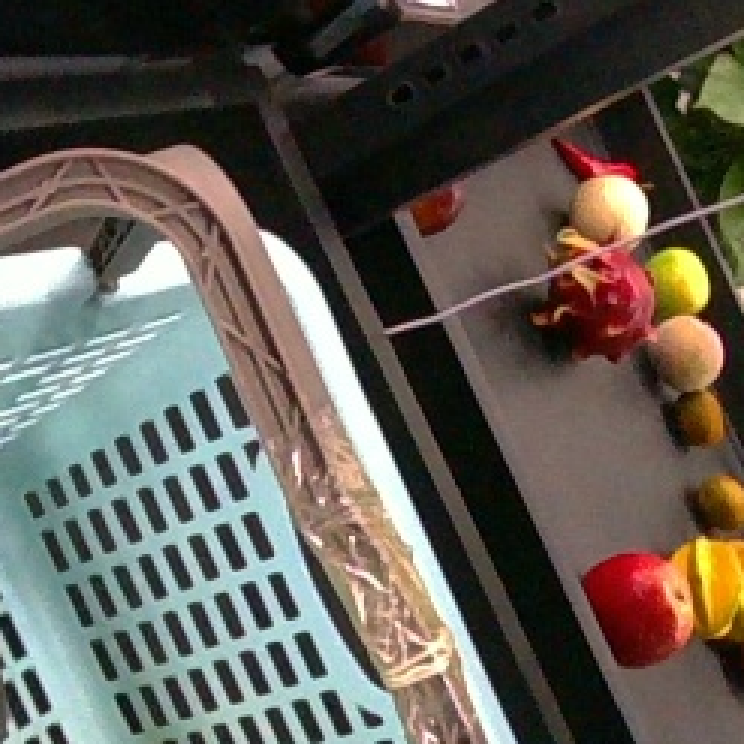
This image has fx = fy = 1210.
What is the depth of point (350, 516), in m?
0.248
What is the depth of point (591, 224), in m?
1.242
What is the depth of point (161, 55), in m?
0.700
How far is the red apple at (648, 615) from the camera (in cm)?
99.4
